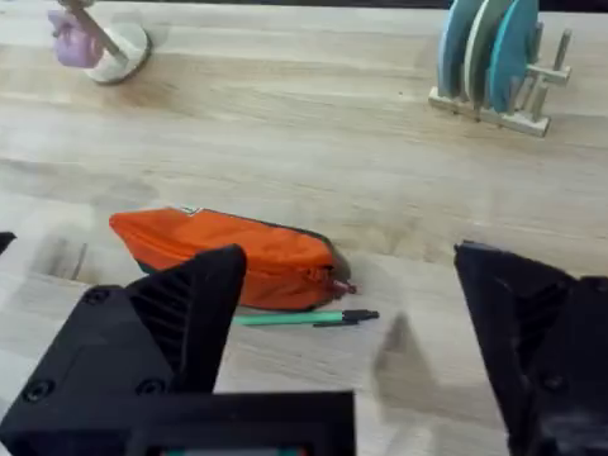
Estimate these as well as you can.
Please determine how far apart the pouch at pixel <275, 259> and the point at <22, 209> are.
0.401 metres
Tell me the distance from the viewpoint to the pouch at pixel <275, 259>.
0.410 metres
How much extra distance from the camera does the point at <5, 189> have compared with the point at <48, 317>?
0.086 metres
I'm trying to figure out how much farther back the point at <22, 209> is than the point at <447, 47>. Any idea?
0.214 metres
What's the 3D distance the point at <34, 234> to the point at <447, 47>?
0.531 metres
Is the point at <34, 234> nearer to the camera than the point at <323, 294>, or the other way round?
The point at <323, 294>
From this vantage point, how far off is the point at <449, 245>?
0.451 metres
